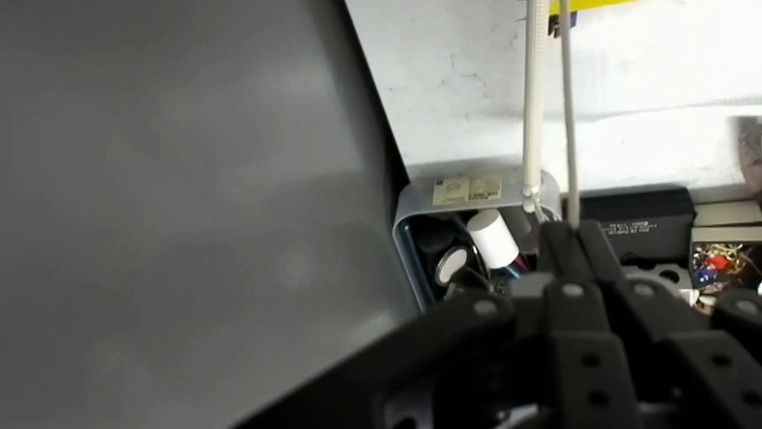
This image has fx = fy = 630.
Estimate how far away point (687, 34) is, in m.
0.477
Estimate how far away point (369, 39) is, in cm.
50.2
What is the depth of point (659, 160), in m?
0.563
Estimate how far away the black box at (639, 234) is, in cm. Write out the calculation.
Actual size ≈ 6.5 cm
Edge pixels: (636, 193), (642, 261)
Apparent size = √((642 - 636)² + (261 - 193)²) = 68 px
Depth = focal length · actual size / apparent size = 630 · 6.5 / 68 = 60.2 cm
